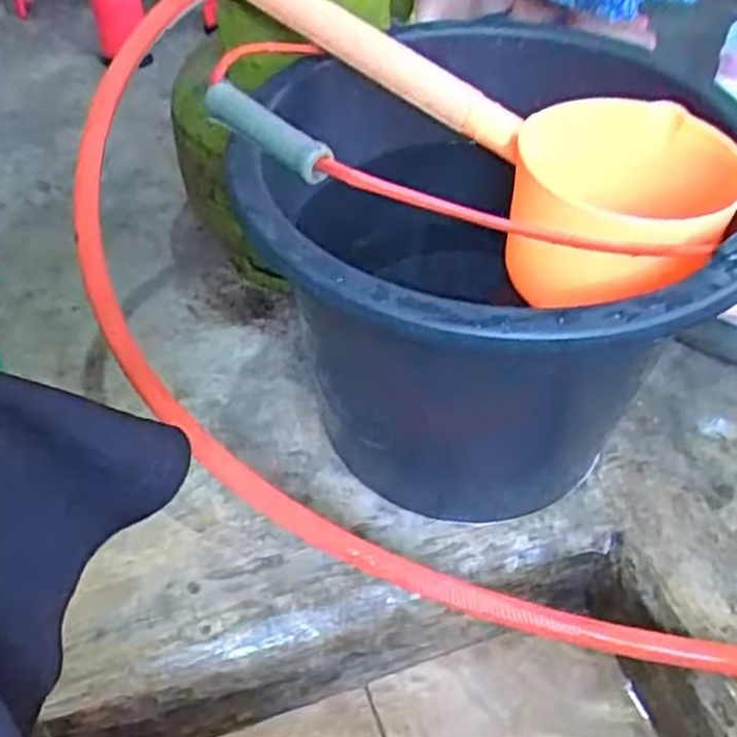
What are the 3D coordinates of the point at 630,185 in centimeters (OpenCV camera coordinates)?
(16.8, -11.8, 52.4)

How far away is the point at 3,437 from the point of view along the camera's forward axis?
0.270 meters

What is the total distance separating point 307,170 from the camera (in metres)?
0.341

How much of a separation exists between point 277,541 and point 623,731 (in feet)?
0.940

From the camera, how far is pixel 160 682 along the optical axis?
0.523 m

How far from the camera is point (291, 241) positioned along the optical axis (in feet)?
1.396

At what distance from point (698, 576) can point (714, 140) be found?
293mm

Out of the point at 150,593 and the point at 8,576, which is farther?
the point at 150,593

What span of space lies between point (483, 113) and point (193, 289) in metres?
0.369

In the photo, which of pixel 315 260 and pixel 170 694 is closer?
pixel 315 260

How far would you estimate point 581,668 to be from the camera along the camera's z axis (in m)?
0.624

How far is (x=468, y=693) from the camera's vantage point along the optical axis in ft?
1.967

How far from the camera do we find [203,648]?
0.532 metres

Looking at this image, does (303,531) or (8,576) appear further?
(303,531)

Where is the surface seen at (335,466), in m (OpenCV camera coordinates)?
(-0.026, 0.077, 0.633)

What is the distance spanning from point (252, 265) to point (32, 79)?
49.7cm

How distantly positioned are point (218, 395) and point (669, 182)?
383mm

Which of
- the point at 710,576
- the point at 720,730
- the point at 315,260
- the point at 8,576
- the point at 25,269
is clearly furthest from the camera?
the point at 25,269

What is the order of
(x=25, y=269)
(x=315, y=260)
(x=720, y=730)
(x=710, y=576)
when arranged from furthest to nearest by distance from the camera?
1. (x=25, y=269)
2. (x=710, y=576)
3. (x=720, y=730)
4. (x=315, y=260)

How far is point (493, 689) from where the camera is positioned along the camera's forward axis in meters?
0.602

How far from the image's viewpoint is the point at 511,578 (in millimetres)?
590

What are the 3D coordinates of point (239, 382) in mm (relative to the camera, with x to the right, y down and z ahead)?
(-111, 12, 686)

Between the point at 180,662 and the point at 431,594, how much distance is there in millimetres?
173
